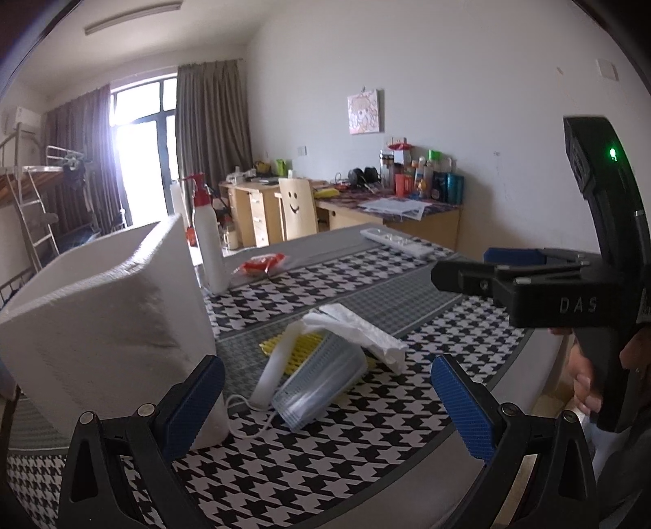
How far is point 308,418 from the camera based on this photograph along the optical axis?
0.185 meters

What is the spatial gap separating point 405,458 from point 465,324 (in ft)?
0.670

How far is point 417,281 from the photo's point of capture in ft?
1.331

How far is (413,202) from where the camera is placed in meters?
1.017

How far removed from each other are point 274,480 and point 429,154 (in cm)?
136.0

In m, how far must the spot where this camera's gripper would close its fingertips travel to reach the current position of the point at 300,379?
0.096

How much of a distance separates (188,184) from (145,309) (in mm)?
3705

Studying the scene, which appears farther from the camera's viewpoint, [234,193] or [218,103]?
[218,103]

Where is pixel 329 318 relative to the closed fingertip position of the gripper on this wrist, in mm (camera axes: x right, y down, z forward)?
(2, 1, 127)

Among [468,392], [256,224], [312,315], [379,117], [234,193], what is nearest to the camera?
[468,392]

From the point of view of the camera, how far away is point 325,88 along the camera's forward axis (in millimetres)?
1549

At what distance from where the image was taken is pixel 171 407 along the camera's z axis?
6.4 cm

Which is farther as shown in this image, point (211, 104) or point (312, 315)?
point (211, 104)

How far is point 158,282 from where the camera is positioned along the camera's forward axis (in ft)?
0.371

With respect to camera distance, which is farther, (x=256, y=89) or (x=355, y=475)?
(x=256, y=89)

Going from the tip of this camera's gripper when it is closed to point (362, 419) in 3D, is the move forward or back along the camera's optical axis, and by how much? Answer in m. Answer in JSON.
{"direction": "forward", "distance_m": 0.064}

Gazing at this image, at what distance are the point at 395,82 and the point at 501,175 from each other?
2.663ft

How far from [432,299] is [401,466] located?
0.842 ft

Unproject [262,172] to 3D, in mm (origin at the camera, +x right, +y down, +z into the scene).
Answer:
(-790, -1351, 2762)

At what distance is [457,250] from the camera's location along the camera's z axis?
1183 mm

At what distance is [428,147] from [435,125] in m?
0.135

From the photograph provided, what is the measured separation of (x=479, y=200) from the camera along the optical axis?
0.987 metres

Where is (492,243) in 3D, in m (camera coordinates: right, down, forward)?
(0.788, -0.189, 0.996)

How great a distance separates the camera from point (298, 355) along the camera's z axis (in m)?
0.255

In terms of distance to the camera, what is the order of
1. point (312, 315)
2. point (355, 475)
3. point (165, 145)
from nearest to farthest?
point (355, 475), point (312, 315), point (165, 145)

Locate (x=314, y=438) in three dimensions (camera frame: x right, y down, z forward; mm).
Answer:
(-10, 128, 179)

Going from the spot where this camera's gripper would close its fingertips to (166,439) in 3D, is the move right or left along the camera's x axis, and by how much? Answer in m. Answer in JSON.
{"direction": "left", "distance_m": 0.049}
